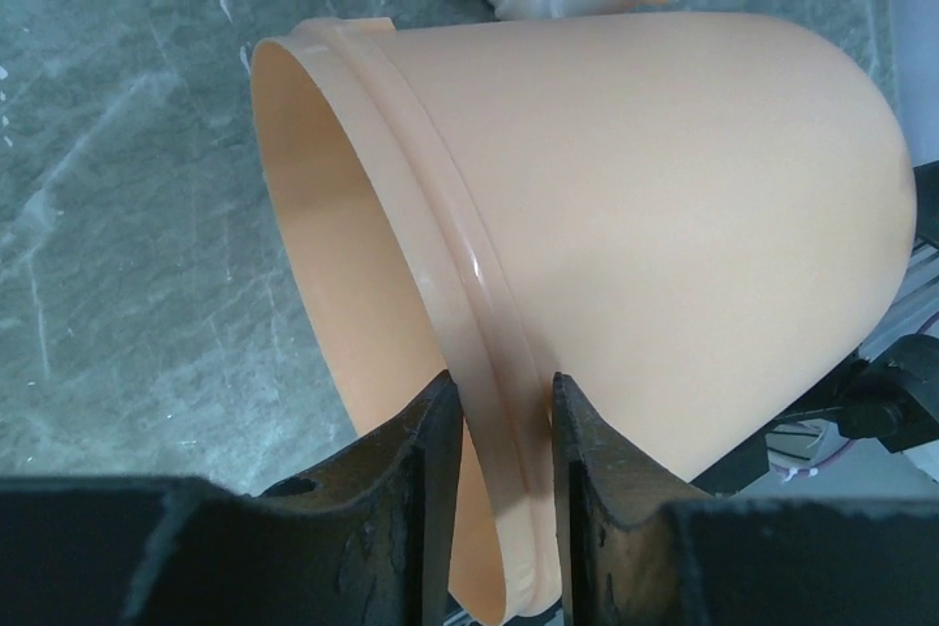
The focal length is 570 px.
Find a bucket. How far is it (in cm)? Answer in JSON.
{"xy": [592, 196], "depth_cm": 15.5}
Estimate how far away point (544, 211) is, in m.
0.15
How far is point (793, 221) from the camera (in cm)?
19.5
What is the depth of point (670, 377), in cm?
17.1
